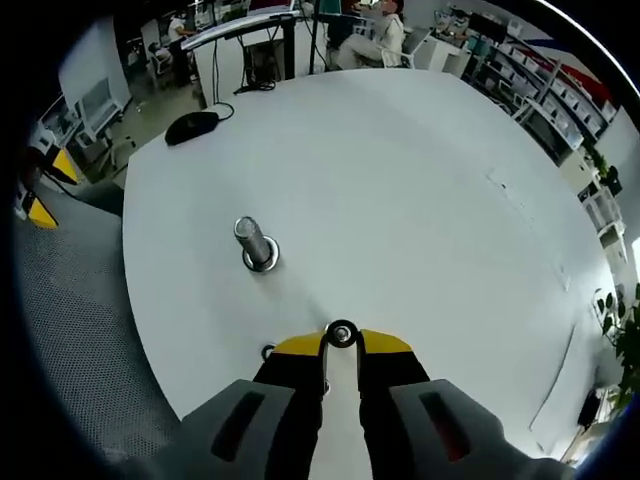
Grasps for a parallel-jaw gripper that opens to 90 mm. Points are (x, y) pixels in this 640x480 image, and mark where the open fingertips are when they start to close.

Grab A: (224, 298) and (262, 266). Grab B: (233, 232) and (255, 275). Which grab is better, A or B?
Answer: B

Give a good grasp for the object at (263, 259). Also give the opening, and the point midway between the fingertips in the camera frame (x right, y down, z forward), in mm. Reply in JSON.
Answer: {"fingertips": [[236, 259], [276, 232]], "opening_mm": 41, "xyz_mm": [-63, 6, 163]}

